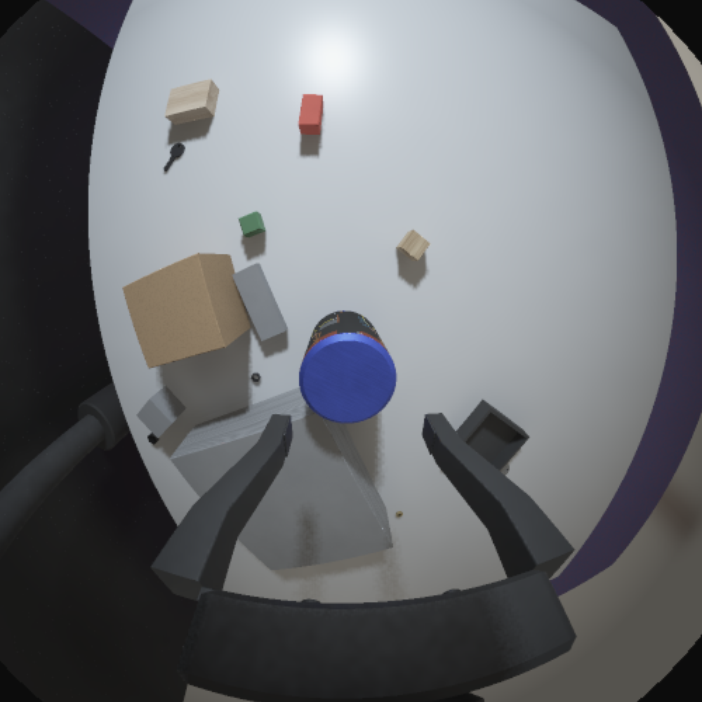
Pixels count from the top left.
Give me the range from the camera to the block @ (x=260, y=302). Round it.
0.28 m
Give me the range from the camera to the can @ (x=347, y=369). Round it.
0.21 m
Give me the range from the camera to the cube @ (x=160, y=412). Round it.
0.29 m
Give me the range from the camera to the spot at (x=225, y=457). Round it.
0.26 m
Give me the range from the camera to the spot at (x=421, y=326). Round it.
0.31 m
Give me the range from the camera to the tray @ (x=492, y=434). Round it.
0.36 m
